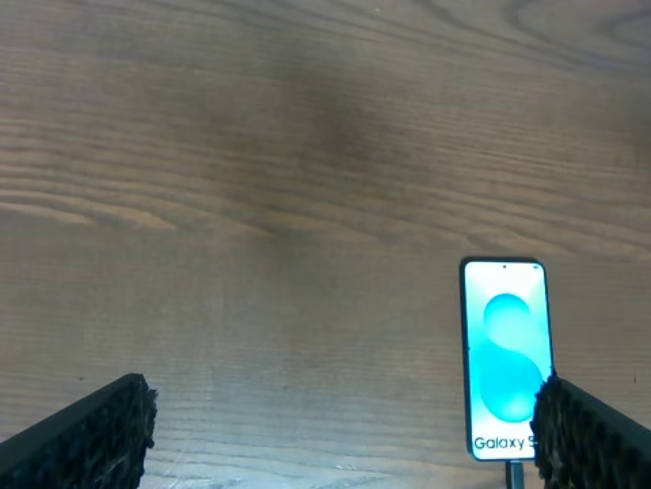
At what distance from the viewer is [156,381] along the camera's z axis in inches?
12.73

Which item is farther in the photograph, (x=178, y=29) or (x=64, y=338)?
(x=178, y=29)

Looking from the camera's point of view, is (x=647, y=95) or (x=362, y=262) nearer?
(x=362, y=262)

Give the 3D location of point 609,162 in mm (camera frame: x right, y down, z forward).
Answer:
(274, -79, 408)

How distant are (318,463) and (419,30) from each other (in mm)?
387

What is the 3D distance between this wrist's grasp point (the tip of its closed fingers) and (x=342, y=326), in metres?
0.253

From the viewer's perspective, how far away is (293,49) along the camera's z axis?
1.291ft

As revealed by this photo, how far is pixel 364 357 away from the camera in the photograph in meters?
0.343

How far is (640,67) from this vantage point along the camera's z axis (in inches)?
17.25

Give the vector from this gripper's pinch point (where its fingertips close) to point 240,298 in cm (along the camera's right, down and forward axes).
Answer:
(-6.9, 0.7, 24.7)

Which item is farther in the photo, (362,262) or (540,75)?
(540,75)

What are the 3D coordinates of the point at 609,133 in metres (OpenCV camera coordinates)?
(0.279, -0.108, 0.415)

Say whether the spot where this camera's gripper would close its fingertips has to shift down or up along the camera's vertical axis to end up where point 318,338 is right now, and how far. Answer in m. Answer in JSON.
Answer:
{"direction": "down", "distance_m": 0.039}

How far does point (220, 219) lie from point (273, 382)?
0.434ft

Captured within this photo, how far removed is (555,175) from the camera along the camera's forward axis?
15.67 inches

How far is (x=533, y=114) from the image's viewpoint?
0.409 meters

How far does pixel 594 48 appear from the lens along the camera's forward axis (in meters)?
0.436

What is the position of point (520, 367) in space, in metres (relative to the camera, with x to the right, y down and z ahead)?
(0.158, 0.100, 0.348)

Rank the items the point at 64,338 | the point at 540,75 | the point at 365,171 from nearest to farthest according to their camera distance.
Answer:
the point at 64,338 → the point at 365,171 → the point at 540,75

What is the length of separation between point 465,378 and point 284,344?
0.147m

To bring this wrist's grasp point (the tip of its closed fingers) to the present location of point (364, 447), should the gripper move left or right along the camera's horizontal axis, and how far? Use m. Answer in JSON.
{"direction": "right", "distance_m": 0.025}

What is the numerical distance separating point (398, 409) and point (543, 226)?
20.6 centimetres

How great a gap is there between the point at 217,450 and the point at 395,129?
0.294m

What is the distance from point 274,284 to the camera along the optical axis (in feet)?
1.140

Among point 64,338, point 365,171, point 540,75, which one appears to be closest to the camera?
point 64,338

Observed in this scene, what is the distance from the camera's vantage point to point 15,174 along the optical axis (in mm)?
344

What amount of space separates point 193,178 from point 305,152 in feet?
0.308
